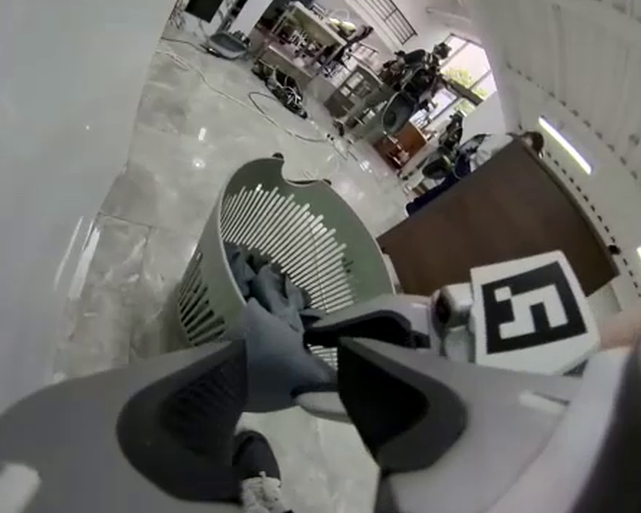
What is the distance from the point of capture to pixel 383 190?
204.8 centimetres

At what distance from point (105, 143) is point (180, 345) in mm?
390

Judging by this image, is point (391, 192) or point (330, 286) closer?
point (330, 286)

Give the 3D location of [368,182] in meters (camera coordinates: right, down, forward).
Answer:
(0.414, -0.627, 1.788)

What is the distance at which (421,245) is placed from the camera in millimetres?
655

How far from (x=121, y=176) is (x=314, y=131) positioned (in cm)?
150.2

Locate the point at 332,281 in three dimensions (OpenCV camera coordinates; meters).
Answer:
(0.025, 0.054, 0.468)

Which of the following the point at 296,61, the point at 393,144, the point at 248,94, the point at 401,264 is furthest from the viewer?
the point at 393,144

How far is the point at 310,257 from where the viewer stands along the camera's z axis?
47.6cm

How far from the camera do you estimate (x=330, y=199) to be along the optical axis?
1.401ft

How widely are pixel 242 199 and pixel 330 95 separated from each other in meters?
3.093

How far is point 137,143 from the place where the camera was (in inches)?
17.67

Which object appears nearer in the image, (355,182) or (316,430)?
(316,430)

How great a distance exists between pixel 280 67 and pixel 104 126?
2.402 meters

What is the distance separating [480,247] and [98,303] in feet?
2.847

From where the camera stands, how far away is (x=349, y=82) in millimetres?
2345

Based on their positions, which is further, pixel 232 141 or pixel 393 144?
pixel 393 144

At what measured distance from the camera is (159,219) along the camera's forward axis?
1.384 feet

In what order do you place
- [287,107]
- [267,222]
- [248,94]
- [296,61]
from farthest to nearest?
[296,61]
[287,107]
[248,94]
[267,222]

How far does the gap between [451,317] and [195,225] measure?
0.545 m

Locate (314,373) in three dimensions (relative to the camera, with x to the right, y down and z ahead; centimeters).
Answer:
(-0.3, 9.1, 15.9)

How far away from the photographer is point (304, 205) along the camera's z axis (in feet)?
1.434

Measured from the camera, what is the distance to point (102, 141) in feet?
0.717
